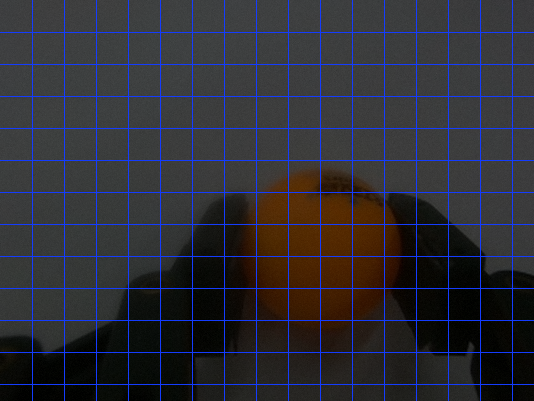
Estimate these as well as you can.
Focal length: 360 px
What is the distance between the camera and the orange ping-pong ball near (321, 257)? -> 6.7 cm
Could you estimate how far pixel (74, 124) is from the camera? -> 13.8 cm
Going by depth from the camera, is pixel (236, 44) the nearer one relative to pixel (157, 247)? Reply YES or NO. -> NO
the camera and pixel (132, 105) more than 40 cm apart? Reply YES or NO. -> NO
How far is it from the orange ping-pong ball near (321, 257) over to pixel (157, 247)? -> 6.4 cm
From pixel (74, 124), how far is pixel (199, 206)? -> 6.0 cm
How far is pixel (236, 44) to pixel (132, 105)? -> 5.9 cm
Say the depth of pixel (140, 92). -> 14.9 cm
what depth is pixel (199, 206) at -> 12.2 cm
